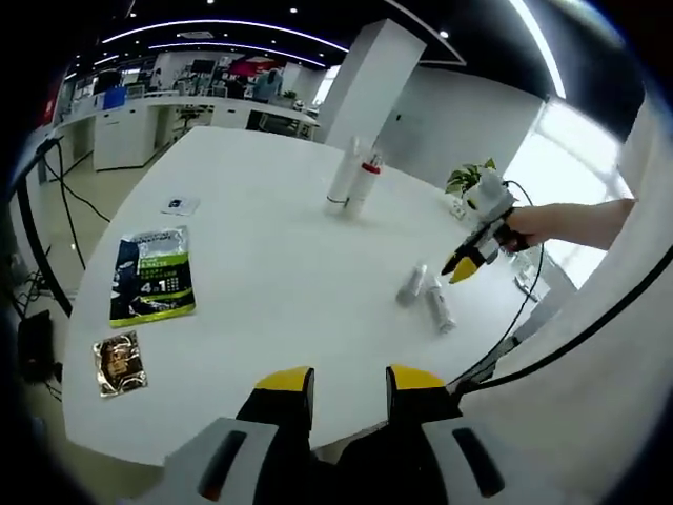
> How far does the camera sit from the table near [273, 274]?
28.1 cm.
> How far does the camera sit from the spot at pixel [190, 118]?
252.4 cm.
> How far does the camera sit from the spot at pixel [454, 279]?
32.2 cm.
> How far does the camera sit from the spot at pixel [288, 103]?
300.7 cm.
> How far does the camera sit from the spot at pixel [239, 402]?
15.1 cm.
